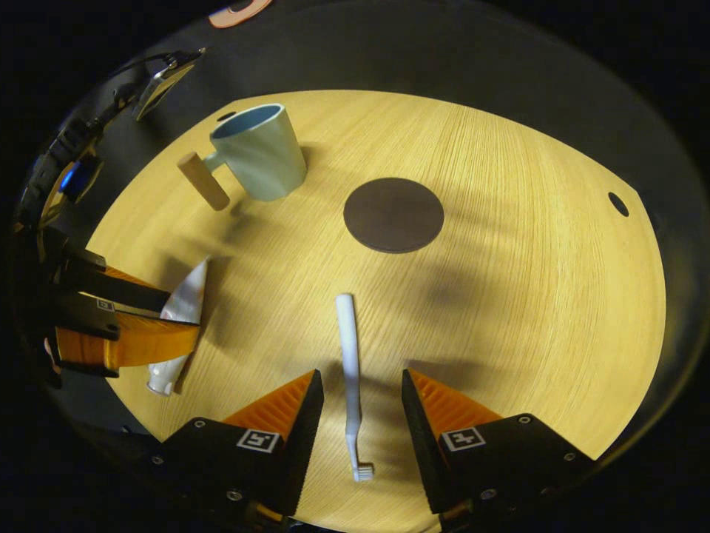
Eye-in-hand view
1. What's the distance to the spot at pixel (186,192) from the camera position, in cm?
That's 28.4 centimeters.
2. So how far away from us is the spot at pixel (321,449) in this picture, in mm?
Estimated at 133 millimeters.
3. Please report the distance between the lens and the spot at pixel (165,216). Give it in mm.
Roughly 267 millimeters.
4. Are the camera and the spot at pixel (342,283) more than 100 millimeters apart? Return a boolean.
True
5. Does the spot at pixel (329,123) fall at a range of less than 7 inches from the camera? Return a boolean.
False
